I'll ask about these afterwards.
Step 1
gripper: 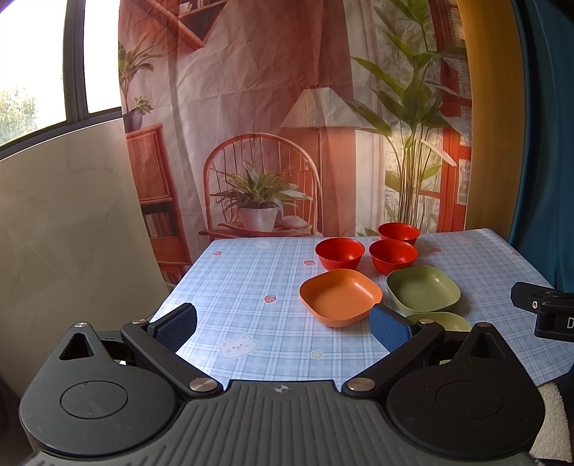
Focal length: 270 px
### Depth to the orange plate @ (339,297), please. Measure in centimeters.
50.9 centimeters

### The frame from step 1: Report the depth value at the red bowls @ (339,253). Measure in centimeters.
63.7 centimeters

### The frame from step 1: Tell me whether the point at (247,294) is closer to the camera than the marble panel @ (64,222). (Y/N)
Y

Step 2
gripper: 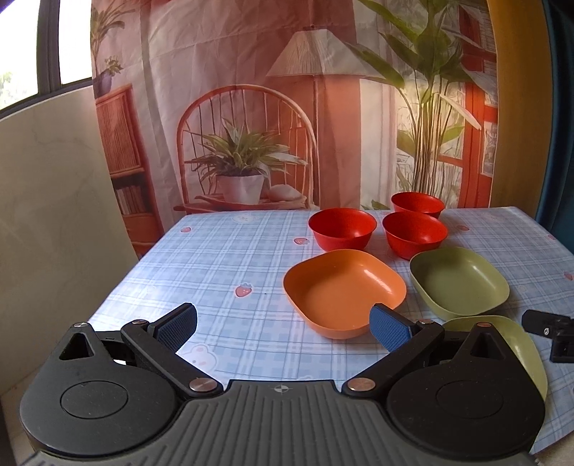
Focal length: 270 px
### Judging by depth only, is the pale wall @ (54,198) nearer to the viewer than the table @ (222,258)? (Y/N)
N

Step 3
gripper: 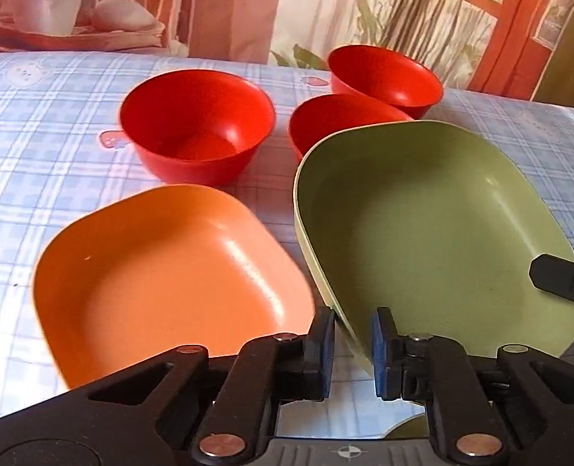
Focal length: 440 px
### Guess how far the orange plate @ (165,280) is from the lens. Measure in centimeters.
24.8 centimeters

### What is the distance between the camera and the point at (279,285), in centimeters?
24.3 centimeters

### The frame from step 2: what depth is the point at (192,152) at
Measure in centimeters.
69.6 centimeters

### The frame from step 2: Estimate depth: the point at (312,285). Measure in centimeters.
36.5 centimeters

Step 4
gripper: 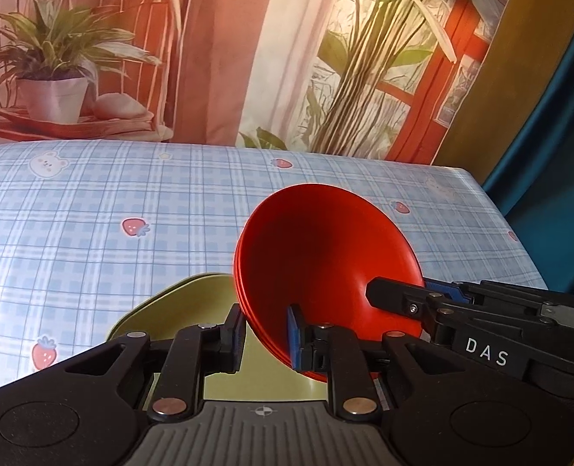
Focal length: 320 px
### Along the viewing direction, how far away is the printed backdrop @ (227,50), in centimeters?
40.4 centimeters

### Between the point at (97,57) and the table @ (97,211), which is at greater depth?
The point at (97,57)

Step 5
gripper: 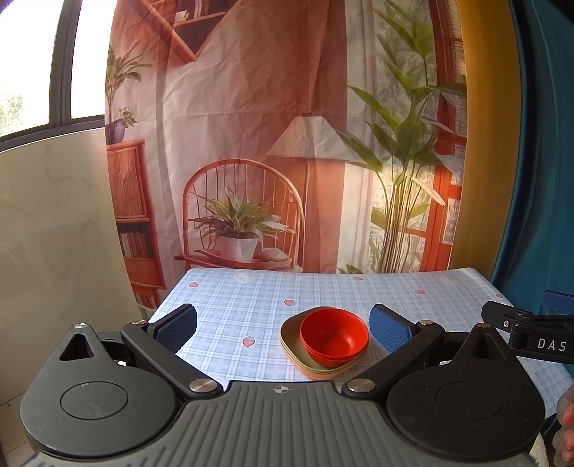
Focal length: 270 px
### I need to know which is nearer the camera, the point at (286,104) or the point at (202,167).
The point at (286,104)

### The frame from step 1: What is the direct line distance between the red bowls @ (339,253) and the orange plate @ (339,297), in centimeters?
15.4 centimeters

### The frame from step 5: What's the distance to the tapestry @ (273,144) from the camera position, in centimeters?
70.9 centimeters

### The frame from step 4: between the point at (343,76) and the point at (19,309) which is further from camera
The point at (343,76)

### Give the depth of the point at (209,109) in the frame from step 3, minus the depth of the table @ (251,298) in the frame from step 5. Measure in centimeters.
-29.6 centimeters

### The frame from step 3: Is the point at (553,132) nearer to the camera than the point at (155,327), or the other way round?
The point at (155,327)

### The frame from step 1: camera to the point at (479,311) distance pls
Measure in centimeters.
40.8 centimeters

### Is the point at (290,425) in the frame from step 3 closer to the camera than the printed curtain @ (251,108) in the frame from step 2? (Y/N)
Y

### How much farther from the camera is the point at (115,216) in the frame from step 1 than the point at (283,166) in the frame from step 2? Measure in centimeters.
32.7 centimeters

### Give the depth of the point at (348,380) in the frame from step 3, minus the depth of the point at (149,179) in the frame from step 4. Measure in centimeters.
-11.4 centimeters

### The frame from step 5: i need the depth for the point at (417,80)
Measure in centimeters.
57.8 centimeters

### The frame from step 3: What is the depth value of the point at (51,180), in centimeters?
29.3 centimeters

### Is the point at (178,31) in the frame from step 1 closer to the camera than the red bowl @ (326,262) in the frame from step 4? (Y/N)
N

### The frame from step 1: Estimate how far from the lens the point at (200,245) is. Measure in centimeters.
99.9 centimeters

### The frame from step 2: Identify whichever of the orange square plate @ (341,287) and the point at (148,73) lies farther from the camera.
The point at (148,73)

